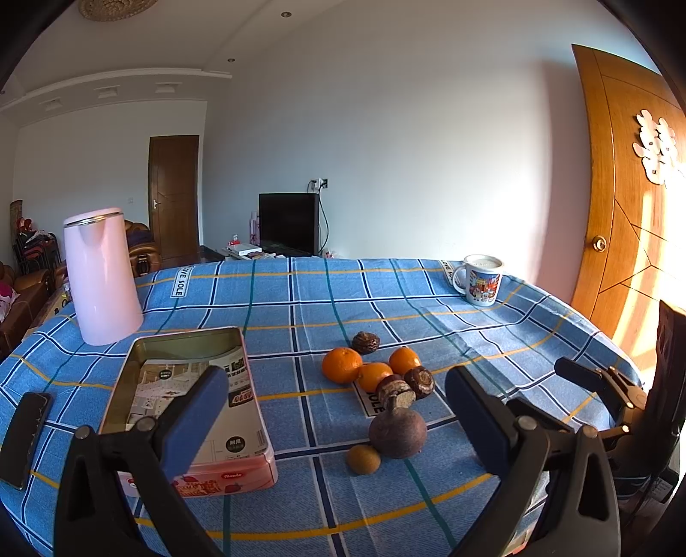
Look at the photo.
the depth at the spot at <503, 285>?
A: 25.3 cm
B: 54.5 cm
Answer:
B
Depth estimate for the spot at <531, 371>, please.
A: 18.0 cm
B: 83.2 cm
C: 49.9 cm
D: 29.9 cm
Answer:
D
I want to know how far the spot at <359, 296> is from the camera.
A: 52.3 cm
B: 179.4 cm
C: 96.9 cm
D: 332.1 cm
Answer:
A
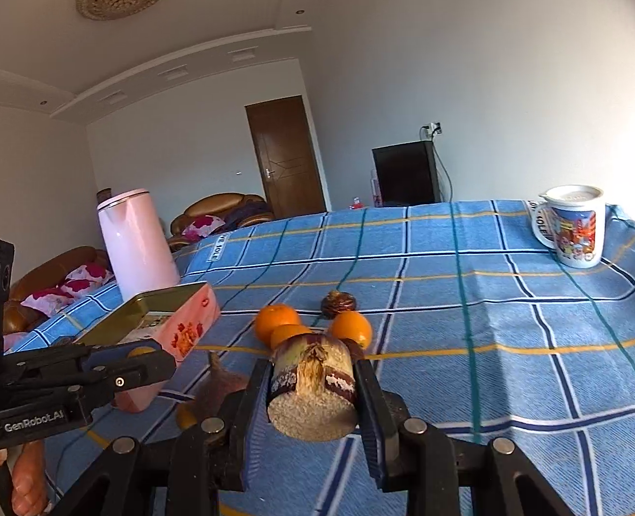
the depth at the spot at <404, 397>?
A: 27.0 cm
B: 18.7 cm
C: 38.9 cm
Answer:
B
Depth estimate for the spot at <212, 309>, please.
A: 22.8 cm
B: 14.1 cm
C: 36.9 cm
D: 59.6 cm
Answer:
C
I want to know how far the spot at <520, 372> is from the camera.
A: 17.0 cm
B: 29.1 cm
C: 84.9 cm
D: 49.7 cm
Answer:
A
